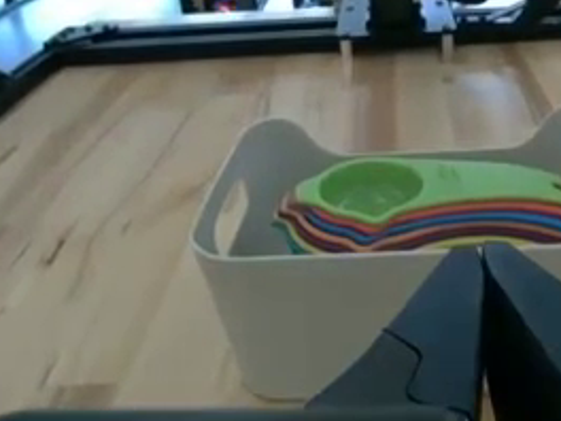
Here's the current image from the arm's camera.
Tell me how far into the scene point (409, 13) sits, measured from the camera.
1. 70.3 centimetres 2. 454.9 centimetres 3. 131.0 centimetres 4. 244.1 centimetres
1. 70.3 centimetres
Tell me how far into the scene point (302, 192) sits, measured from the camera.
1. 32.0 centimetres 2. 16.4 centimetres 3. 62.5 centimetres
1. 32.0 centimetres
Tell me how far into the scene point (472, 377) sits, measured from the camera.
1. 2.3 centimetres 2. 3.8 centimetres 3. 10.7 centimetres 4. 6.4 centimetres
4. 6.4 centimetres
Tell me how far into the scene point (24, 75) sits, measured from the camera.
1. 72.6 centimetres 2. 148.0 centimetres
1. 72.6 centimetres
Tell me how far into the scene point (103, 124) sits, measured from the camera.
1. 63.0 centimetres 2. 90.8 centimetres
1. 63.0 centimetres
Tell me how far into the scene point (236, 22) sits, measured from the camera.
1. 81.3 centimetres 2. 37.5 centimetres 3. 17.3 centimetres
1. 81.3 centimetres
